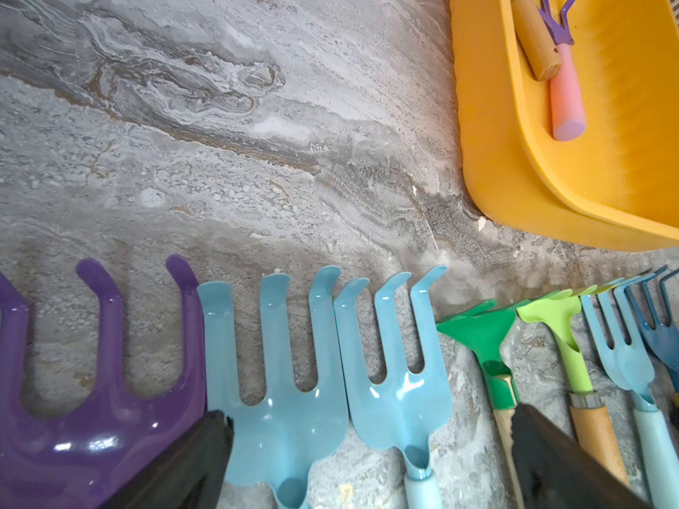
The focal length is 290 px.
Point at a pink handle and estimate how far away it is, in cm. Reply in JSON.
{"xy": [567, 104], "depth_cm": 26.7}
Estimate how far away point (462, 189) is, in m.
0.228
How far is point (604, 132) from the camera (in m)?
0.314
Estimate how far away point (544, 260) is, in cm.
24.4
